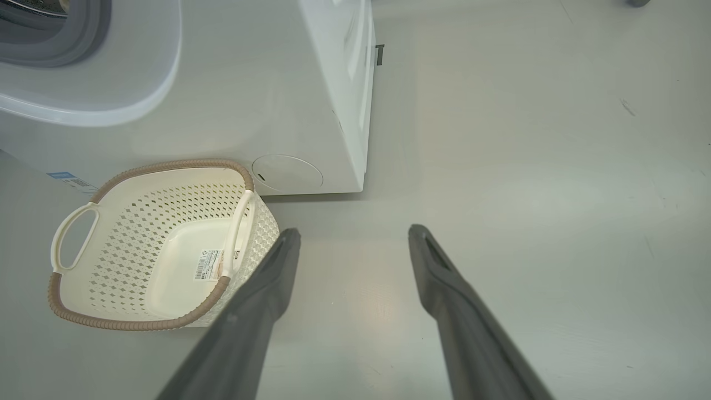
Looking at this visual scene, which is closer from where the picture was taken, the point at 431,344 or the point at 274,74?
the point at 274,74

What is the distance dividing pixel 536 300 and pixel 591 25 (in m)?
0.630

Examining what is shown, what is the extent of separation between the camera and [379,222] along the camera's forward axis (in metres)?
0.445

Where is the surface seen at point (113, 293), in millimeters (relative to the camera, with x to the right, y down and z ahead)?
(-367, 144, 412)

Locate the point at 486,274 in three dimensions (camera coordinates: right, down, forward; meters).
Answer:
(0.183, 0.104, 0.377)

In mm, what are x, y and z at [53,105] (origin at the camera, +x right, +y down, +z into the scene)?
(-390, -122, 340)

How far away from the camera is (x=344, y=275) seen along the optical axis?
1.359 ft

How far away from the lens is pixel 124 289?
429mm

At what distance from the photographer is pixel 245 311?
0.068m

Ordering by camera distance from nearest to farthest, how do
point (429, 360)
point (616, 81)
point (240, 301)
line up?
point (240, 301)
point (429, 360)
point (616, 81)

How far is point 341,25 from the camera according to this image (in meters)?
0.307

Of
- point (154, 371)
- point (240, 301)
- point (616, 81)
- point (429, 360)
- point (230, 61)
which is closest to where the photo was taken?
point (240, 301)

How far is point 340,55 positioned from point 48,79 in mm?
344

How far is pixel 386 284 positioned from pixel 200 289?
0.302m

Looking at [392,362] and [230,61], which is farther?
[392,362]

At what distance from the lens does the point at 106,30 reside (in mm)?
248

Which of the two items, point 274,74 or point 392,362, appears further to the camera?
point 392,362

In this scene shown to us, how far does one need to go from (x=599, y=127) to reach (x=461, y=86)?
0.248 m

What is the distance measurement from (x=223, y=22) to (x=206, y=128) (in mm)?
152

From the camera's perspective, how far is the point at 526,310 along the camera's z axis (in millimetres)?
346

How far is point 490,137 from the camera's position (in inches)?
19.13

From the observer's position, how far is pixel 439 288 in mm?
79

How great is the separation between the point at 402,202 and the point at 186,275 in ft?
1.261
